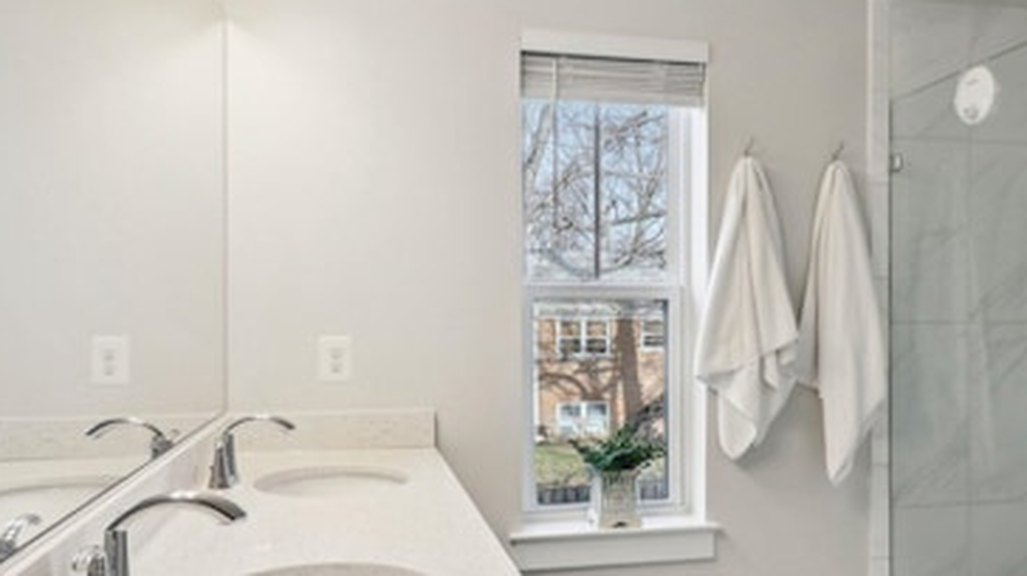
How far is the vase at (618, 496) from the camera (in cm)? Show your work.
Endpoints: (615, 471), (615, 529)
True span ≈ 17.1 cm
Apparent span = 529 − 471 = 58 px
Focal length ≈ 860 px
Depth = focal length × true span / apparent span = 860 × 17.1 / 58 = 253.6 cm
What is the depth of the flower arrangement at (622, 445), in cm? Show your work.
Endpoints: (582, 462), (661, 439)
True span ≈ 23.9 cm
Apparent span = √((661 − 582)² + (462 − 439)²) = 82 px
Depth = focal length × true span / apparent span = 860 × 23.9 / 82 = 250.7 cm
